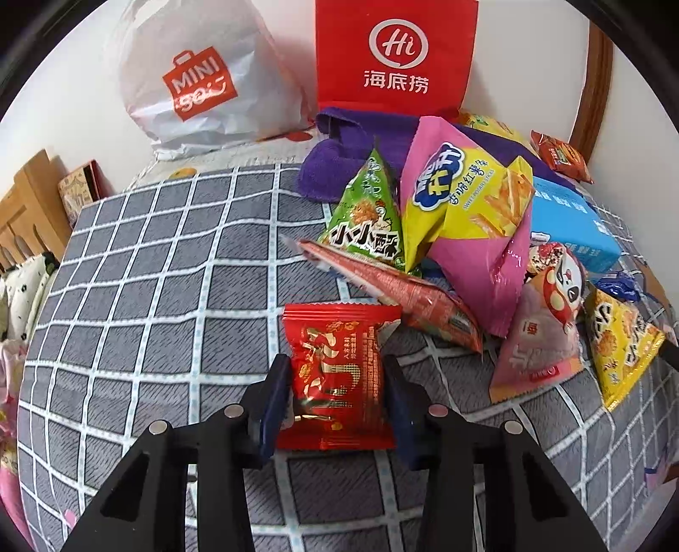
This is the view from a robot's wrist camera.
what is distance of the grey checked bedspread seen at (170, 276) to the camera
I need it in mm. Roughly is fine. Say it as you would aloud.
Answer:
One hundred fifty-eight millimetres.
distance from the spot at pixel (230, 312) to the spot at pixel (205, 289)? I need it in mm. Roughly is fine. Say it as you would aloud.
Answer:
Twenty-seven millimetres.
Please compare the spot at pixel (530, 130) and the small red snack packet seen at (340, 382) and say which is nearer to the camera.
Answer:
The small red snack packet seen at (340, 382).
